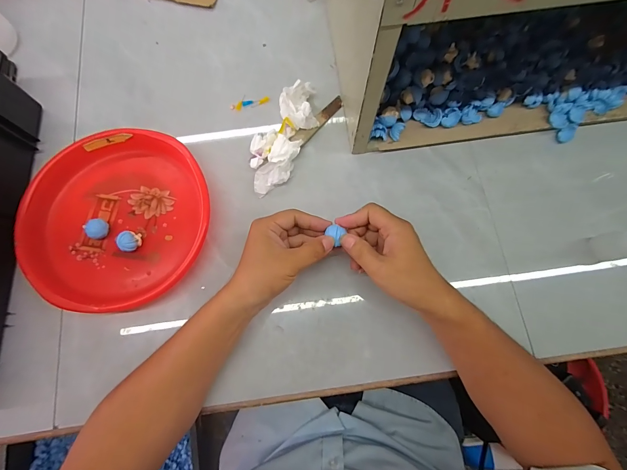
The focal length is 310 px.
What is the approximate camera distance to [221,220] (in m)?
0.436

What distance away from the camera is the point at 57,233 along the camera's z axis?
1.416ft

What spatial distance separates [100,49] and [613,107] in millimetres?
802

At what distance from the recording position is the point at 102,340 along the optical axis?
40.4 cm

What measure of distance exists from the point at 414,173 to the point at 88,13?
0.626 metres

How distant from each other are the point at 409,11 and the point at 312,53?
11.64 inches

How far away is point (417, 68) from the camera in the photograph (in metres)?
0.429

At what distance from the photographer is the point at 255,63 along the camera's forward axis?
50.3 cm

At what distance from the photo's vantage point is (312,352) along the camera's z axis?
394 mm

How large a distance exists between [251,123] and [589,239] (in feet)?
1.664

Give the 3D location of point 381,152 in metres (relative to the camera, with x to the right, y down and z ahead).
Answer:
(0.102, -0.124, 0.459)

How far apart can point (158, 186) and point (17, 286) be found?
0.742ft

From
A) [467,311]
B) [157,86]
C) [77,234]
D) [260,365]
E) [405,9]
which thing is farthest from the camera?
[157,86]

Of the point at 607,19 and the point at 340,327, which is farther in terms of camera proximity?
the point at 607,19

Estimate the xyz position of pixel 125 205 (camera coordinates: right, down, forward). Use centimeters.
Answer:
(-27.2, -4.3, 44.2)

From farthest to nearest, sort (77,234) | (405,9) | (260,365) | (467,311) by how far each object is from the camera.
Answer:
(77,234)
(260,365)
(467,311)
(405,9)

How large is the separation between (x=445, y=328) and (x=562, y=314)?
0.195 metres

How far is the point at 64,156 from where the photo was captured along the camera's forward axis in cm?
43.3

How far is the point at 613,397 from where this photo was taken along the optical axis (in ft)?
3.320

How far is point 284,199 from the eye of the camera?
1.460 ft

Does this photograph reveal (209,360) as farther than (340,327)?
No

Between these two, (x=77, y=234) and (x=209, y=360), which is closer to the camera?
(x=209, y=360)

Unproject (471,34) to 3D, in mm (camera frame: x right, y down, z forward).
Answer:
(244, -309, 472)
